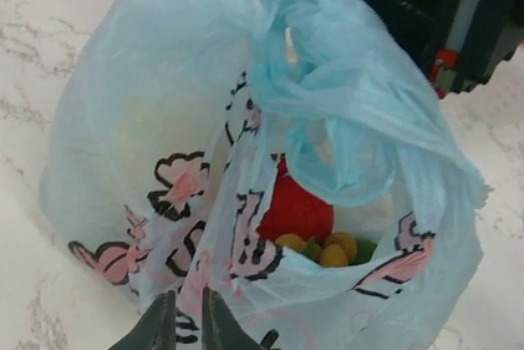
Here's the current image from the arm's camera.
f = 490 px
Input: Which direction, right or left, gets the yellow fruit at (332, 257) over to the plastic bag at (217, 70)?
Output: left
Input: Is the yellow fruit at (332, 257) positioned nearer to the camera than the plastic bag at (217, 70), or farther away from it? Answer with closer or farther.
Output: farther
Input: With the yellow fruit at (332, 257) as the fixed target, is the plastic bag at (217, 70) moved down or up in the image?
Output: down
